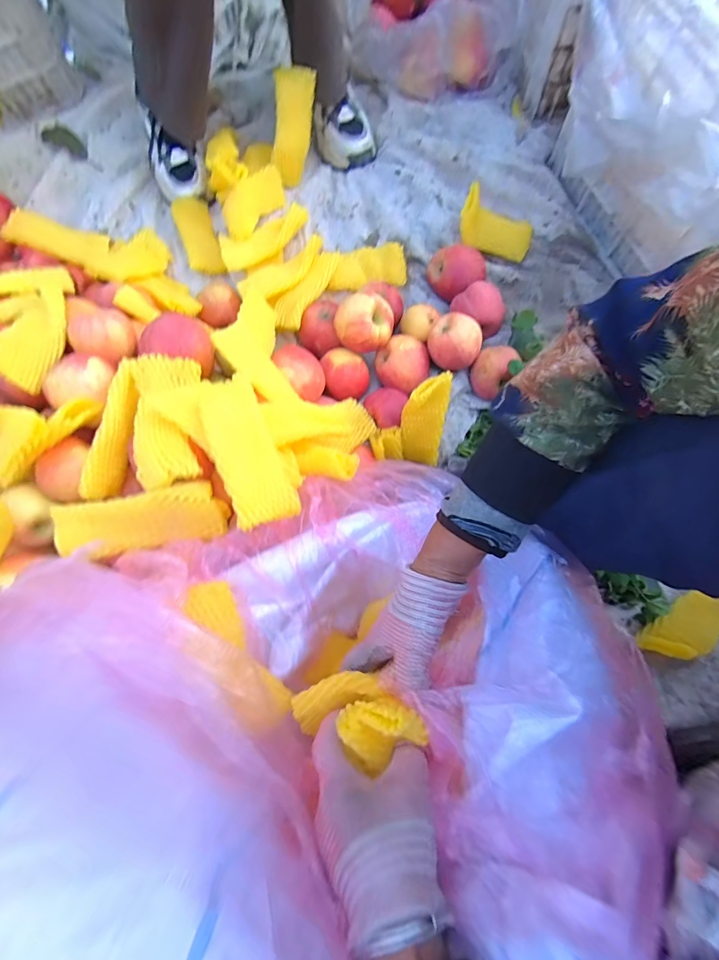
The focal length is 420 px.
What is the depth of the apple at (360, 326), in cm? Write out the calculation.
Opposite edges: (363, 292), (363, 354)
Physical size: about 8.9 cm
Apparent size = 354 - 292 = 62 px
Distance from the camera = focal length * physical size / apparent size = 420 * 8.9 / 62 = 60.3 cm
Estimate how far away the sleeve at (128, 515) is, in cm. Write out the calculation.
Opposite edges: (53, 536), (226, 506)
Physical size: about 17.7 cm
Apparent size = sqrt((226 - 53)^2 + (536 - 506)^2) = 176 px
Distance from the camera = focal length * physical size / apparent size = 420 * 17.7 / 176 = 42.2 cm
